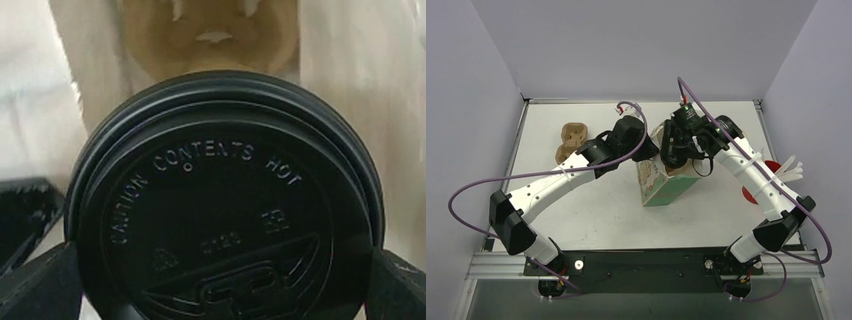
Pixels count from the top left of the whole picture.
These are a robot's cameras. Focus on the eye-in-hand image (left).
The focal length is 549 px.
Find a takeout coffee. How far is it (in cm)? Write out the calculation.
Position in the image: (225, 223)
Edges: (81, 274), (378, 177)
Apparent size = √((378 − 81)² + (274 − 177)²) = 312 px
Real size ≈ 8.0 cm
Depth = focal length × real size / apparent size = 549 × 8.0 / 312 = 14.1 cm
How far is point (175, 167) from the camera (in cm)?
13.2
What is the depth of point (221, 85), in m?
0.132
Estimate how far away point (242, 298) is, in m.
0.143
